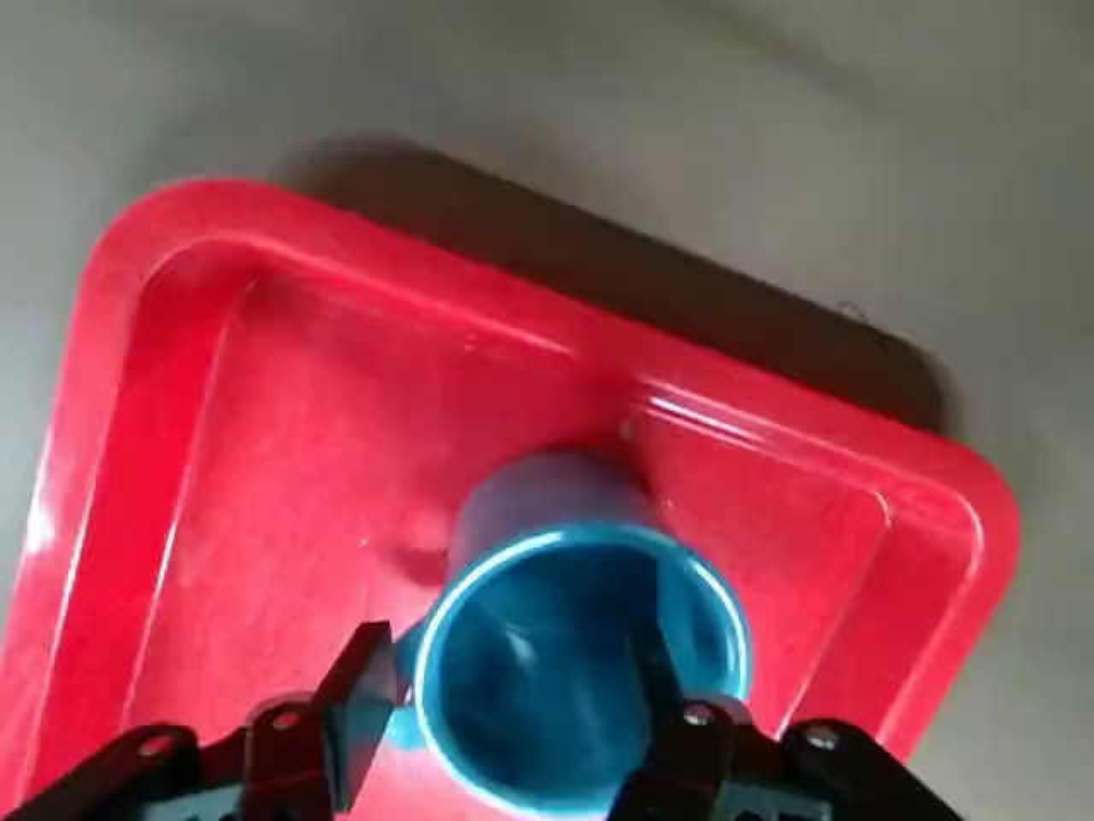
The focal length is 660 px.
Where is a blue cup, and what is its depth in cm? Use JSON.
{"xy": [530, 705], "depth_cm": 17.6}
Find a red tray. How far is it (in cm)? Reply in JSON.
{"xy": [294, 380], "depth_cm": 19.1}
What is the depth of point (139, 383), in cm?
16.0
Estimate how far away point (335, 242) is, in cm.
15.3
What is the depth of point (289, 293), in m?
0.184
